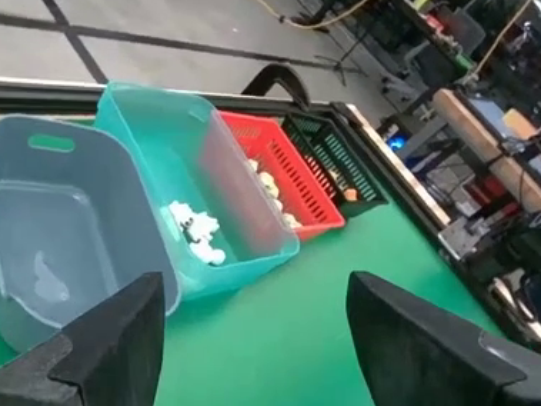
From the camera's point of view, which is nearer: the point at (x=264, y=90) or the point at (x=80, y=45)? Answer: The point at (x=264, y=90).
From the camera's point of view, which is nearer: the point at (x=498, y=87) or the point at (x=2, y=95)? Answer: The point at (x=2, y=95).
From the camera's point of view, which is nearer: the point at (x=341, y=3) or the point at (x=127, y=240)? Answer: The point at (x=127, y=240).
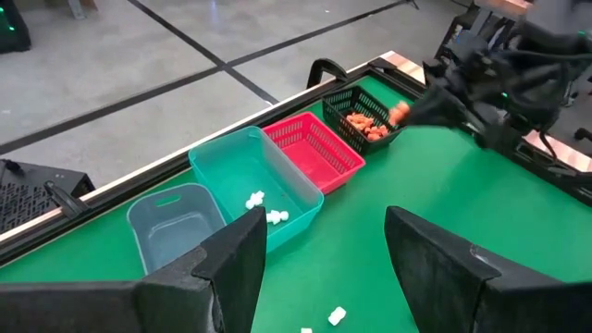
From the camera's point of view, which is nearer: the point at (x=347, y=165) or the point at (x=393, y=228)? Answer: The point at (x=393, y=228).
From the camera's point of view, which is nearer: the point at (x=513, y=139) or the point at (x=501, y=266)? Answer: The point at (x=501, y=266).
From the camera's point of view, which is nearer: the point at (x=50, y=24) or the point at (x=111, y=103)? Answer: The point at (x=111, y=103).
